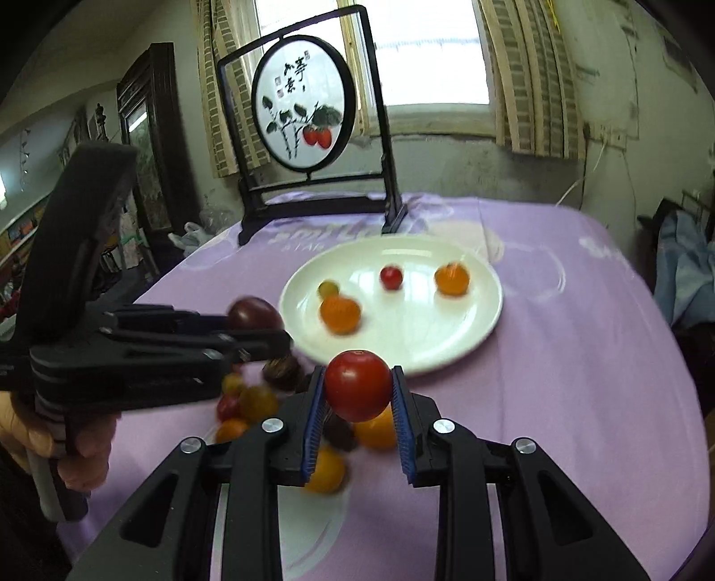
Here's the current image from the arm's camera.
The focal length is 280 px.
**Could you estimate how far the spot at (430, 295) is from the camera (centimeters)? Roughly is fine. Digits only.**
33

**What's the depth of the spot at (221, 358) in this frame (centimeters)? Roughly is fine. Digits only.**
9

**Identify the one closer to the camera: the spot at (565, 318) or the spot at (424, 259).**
spot at (565, 318)

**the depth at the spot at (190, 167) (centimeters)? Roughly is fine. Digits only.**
129

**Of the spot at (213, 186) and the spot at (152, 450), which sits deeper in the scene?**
spot at (213, 186)

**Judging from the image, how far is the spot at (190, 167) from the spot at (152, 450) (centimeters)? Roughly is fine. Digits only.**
168

